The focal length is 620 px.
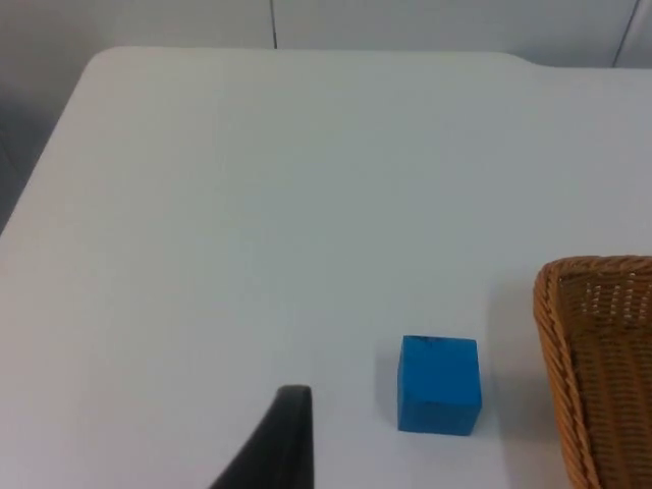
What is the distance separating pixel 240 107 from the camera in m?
0.674

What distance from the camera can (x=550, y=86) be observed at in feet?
2.276

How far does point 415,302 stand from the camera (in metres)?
0.504

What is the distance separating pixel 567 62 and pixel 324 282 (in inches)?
17.42

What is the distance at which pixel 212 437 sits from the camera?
0.432 m

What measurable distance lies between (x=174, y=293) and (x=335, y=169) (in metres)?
0.200

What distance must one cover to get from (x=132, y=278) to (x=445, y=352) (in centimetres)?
26.7

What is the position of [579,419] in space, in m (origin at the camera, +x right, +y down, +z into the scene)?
(0.148, 0.096, 0.374)

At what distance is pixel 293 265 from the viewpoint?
53.1 cm

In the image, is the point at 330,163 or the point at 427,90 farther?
the point at 427,90

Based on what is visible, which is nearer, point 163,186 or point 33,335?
point 33,335

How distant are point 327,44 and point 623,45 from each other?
0.341 metres

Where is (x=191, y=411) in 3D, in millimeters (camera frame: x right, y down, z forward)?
(-99, 110, 445)

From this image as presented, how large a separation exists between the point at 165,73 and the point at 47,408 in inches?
16.27

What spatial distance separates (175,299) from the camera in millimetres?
509

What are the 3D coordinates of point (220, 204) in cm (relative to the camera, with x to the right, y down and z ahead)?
(-10.1, -4.9, 57.9)

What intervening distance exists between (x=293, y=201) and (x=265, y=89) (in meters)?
0.180

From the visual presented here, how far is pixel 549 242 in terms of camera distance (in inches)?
21.43

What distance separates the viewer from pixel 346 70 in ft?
2.354

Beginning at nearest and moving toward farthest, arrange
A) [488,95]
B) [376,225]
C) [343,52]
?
[376,225] < [488,95] < [343,52]

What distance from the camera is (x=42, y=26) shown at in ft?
2.407

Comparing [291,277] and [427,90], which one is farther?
[427,90]

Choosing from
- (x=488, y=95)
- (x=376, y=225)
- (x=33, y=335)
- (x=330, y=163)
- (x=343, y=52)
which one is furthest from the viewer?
(x=343, y=52)
